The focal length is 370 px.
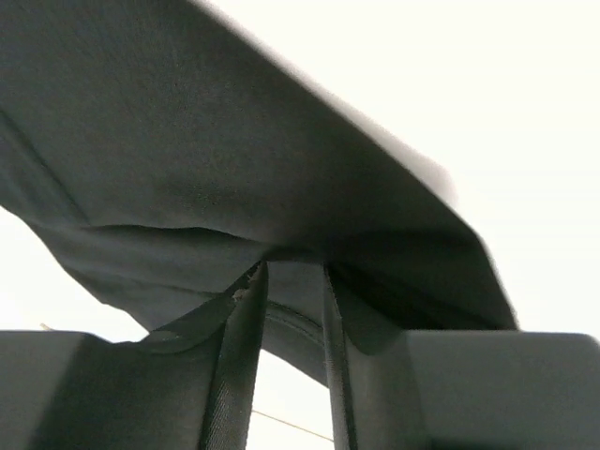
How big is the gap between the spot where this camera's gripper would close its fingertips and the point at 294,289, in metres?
0.021

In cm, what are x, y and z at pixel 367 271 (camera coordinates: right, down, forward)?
(2.2, 1.8, 13.6)

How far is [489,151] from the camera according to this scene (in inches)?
3.76

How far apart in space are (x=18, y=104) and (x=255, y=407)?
1.286 ft

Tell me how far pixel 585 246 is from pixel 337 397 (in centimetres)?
8.2

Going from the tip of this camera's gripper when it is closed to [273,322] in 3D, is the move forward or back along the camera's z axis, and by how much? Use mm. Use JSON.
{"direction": "forward", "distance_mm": 42}

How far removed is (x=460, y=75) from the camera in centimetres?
8.5

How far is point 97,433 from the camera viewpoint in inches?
1.59

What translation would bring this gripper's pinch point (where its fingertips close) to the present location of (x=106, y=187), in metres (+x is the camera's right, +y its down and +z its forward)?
(-0.085, -0.035, 0.016)

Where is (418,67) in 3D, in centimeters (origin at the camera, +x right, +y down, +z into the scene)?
(2.6, -3.7, 8.8)

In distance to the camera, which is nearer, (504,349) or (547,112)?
(504,349)

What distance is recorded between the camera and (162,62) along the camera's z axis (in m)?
0.111

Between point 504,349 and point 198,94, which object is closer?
point 504,349

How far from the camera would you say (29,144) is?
0.168 meters

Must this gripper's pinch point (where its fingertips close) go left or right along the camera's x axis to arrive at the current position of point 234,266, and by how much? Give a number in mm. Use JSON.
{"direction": "left", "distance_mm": 28}

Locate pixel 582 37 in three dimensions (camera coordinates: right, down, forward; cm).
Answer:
(5.4, -3.6, 7.2)

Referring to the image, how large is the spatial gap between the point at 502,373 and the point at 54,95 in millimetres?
168

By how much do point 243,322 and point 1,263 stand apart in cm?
47.6

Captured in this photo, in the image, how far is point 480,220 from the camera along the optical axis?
113 mm

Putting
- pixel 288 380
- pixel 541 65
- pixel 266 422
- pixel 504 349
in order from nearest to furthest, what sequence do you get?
pixel 504 349
pixel 541 65
pixel 288 380
pixel 266 422

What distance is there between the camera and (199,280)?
0.194m

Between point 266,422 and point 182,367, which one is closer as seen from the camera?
point 182,367

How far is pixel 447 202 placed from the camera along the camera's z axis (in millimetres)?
112

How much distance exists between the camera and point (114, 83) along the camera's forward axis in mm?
124

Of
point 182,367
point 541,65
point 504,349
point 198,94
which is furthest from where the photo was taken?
point 198,94

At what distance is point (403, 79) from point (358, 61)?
0.040 feet
